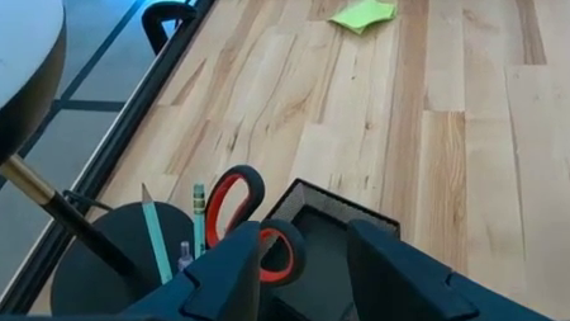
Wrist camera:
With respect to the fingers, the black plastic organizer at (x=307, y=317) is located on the right.
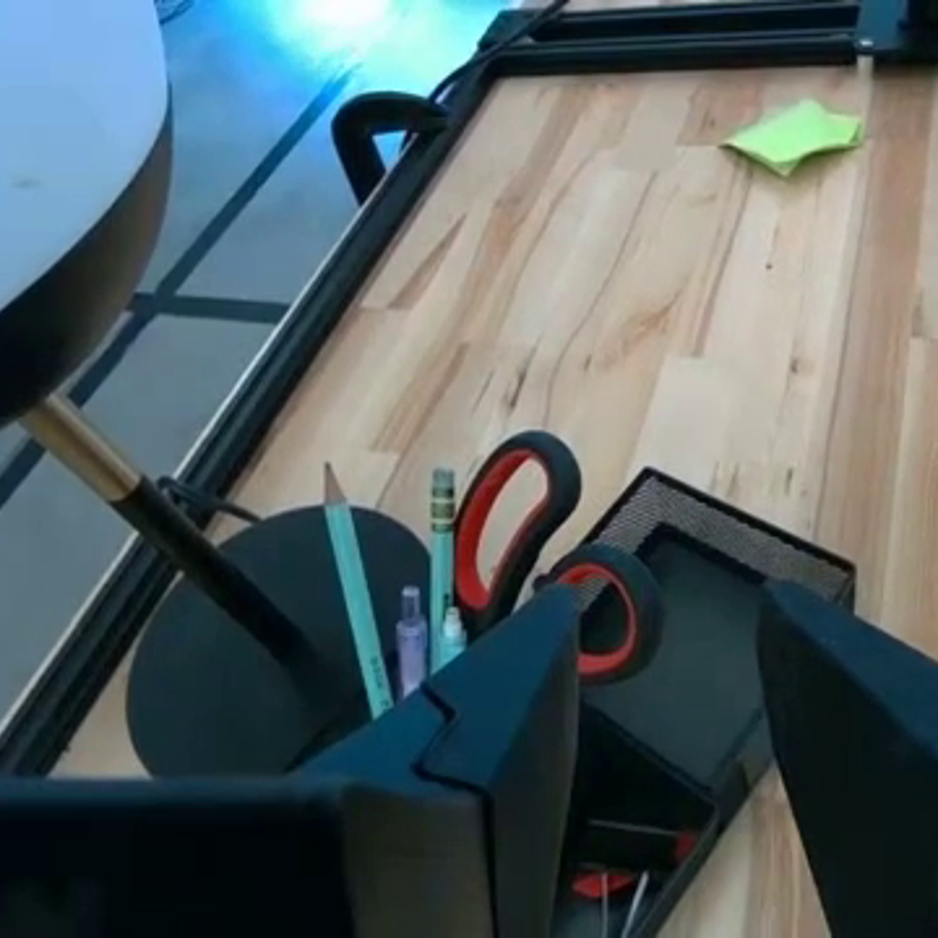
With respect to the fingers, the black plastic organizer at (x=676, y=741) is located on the right.
